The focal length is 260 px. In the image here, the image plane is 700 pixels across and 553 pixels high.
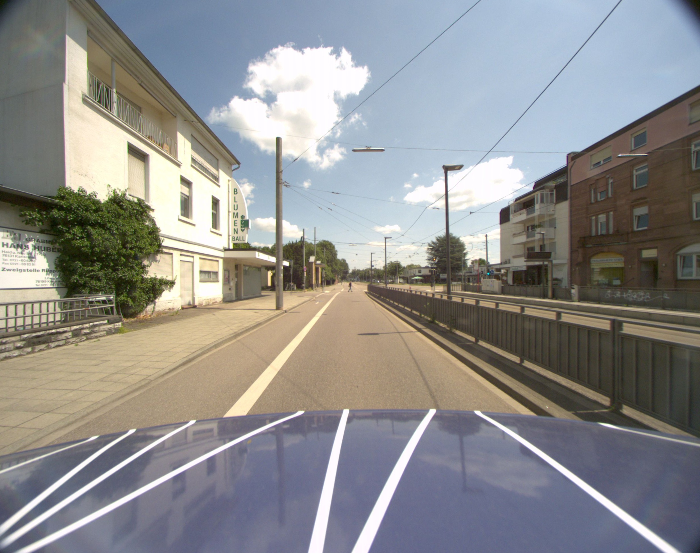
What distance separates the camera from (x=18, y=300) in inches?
246

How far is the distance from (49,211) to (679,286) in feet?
111

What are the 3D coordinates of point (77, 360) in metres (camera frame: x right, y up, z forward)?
(-5.55, -1.72, 5.08)

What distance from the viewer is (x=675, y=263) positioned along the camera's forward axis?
62.3 feet

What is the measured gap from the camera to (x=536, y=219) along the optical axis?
3128 cm

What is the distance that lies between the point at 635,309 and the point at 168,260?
73.6ft

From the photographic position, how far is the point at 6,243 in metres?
6.05

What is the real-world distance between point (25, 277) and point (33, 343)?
9.00 feet

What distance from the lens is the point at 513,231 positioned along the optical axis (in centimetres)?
3428

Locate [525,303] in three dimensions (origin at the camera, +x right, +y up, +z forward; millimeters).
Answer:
(11561, -1796, 17042)

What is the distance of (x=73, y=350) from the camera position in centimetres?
570

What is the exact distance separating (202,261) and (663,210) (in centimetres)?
3251

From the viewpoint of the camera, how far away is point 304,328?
915 cm

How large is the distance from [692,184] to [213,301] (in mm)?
32827

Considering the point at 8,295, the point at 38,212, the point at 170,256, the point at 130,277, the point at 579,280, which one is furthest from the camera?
the point at 579,280

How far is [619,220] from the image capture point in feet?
74.7

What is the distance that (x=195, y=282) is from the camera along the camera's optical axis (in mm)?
13684

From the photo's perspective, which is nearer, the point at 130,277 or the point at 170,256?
the point at 130,277

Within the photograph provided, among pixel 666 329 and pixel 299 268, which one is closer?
pixel 666 329

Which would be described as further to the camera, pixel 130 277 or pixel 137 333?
pixel 130 277

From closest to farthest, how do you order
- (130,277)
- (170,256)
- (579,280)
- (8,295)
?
(8,295), (130,277), (170,256), (579,280)

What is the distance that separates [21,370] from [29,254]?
3788 mm

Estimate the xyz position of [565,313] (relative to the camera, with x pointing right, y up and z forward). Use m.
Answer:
(11.44, -2.00, 13.75)
